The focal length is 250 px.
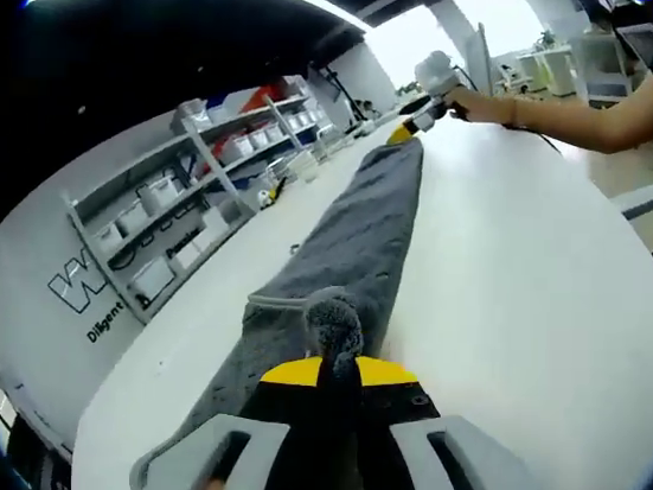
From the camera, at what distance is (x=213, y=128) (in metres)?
2.54

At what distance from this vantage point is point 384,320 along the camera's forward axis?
160 mm

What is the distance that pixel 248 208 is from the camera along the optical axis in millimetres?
2417

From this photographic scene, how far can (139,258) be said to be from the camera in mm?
2073

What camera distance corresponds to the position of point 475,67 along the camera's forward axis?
658mm

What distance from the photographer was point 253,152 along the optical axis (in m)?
2.88

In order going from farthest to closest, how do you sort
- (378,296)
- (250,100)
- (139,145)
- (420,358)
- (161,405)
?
(250,100) → (139,145) → (161,405) → (378,296) → (420,358)

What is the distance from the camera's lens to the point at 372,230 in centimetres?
26.4

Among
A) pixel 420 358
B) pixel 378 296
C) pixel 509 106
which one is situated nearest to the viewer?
pixel 420 358

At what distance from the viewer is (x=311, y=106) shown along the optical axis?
15.170ft

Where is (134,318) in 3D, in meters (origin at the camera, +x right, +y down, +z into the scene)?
(-1.908, 0.717, 1.868)

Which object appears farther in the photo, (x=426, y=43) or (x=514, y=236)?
(x=426, y=43)

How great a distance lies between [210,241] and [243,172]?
151.8 centimetres

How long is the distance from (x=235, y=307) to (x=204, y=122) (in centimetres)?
284.0

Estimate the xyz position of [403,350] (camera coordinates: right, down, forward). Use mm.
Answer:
(45, 62, 134)

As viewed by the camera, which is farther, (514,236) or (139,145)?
(139,145)

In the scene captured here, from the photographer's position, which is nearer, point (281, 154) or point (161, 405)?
point (161, 405)

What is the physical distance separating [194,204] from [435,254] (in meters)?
3.08

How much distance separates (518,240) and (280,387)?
0.17 meters

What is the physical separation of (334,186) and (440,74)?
0.39 metres

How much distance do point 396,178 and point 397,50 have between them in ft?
20.21

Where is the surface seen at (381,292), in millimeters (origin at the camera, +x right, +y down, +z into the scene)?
(40, 35, 180)

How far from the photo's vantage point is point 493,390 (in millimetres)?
80
